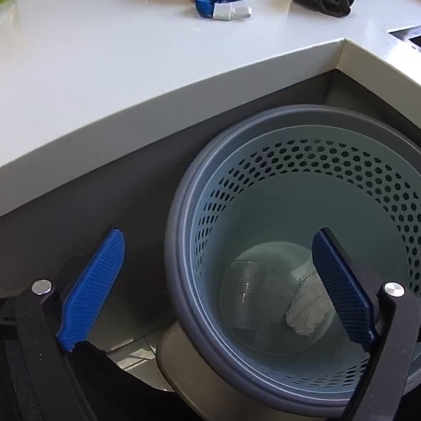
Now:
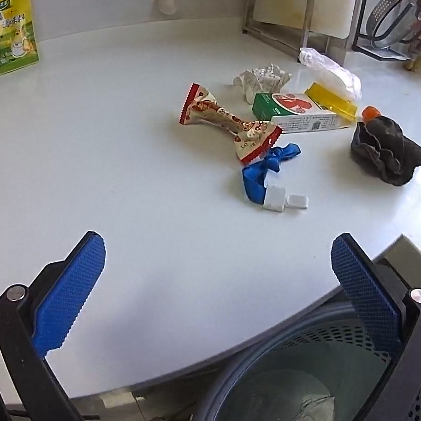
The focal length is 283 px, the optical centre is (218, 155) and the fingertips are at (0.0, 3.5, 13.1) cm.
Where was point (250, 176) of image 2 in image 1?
[200, 0]
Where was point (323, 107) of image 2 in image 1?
out of view
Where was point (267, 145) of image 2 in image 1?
out of view
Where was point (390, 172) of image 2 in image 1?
[327, 2]
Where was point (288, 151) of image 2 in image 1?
out of view
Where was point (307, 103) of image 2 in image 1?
out of view
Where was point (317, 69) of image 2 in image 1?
out of view
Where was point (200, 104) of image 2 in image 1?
out of view
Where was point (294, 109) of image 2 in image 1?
out of view
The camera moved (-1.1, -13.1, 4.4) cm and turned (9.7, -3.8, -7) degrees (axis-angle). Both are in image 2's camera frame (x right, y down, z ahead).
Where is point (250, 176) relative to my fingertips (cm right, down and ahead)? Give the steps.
Same point in image 1: (200, 0)
Lens distortion: too large to triangulate
Estimated depth ~ 23.8 cm
Right of the camera = (x - centre x) * depth / focal length = (250 - 218) * 23.8 / 283 = 2.7 cm
Down from the camera = (y - centre y) * depth / focal length = (176 - 155) * 23.8 / 283 = 1.8 cm
From the fingertips = (right, down, depth) - fingertips = (2.7, 1.8, 23.8) - (0.0, 3.5, 13.1) = (2.7, -1.7, 10.7) cm
Would closing now pinch that exact spot? no
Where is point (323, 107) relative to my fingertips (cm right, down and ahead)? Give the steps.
Same point in image 1: out of view, so can't triangulate
Estimated depth ~ 32.6 cm
Right of the camera ~ 12.8 cm
Down from the camera ~ -5.9 cm
From the fingertips = (right, down, depth) - fingertips = (12.8, -5.9, 32.6) - (0.0, 3.5, 13.1) = (12.8, -9.4, 19.5) cm
Would closing now pinch that exact spot? no
